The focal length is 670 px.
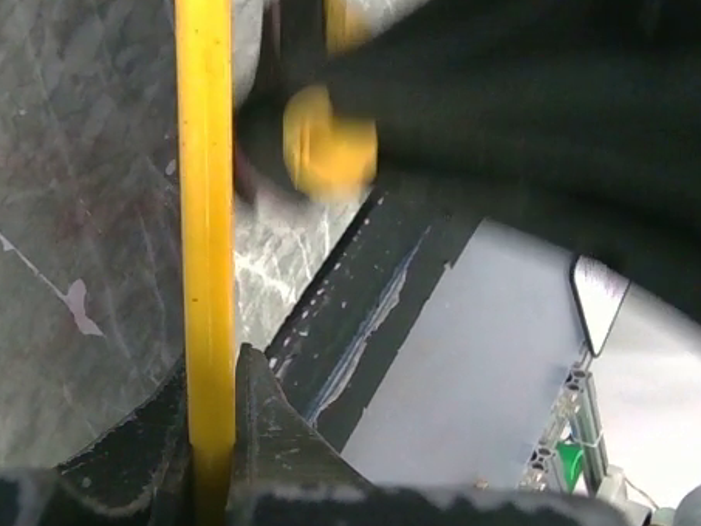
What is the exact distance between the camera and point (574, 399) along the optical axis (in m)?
0.930

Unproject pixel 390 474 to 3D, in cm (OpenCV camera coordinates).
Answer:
(3.2, 17.7, 56.3)

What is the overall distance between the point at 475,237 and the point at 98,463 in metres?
0.557

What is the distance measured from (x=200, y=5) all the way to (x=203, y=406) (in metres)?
0.052

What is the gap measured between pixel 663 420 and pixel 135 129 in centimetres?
168.9

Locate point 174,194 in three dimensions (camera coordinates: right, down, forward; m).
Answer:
(-0.090, -0.035, 0.333)

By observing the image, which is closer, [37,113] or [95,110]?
[37,113]

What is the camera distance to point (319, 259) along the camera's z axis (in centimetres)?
43.9

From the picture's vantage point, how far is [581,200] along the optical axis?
0.436 ft

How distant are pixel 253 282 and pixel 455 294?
0.260 metres

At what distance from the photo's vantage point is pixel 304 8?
0.524 feet

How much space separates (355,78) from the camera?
0.146 m

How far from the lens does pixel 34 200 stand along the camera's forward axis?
0.271 meters

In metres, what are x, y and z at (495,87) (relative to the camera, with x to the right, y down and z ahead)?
(0.027, -0.033, 0.132)

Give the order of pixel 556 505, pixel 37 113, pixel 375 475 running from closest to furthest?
1. pixel 556 505
2. pixel 37 113
3. pixel 375 475

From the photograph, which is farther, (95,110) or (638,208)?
(95,110)

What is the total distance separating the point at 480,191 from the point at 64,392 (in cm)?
23.7

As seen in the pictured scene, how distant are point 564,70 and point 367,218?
0.346 meters

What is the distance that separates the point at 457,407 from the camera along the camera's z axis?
0.648 m

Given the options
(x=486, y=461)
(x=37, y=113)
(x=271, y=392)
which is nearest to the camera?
(x=271, y=392)

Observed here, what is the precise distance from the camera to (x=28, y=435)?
287mm

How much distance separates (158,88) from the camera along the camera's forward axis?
0.315 metres

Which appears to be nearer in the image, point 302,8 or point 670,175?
point 670,175
